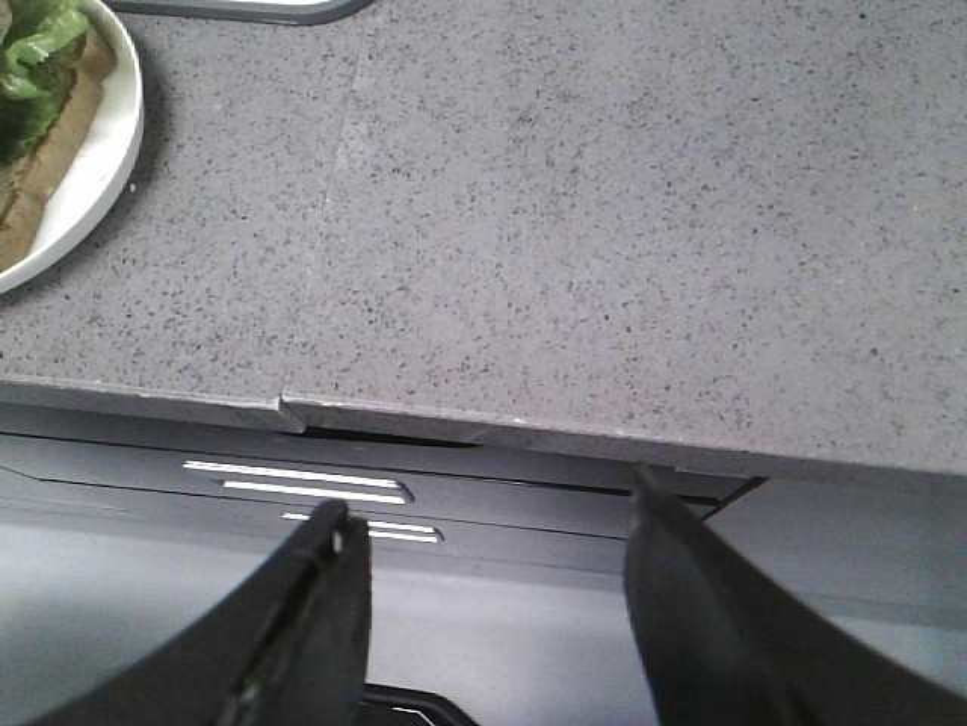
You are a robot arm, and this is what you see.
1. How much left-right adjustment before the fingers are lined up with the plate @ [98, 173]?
6.9 inches left
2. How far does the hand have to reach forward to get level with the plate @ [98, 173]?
9.6 inches
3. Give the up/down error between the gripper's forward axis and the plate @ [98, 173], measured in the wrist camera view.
1.0 inches up
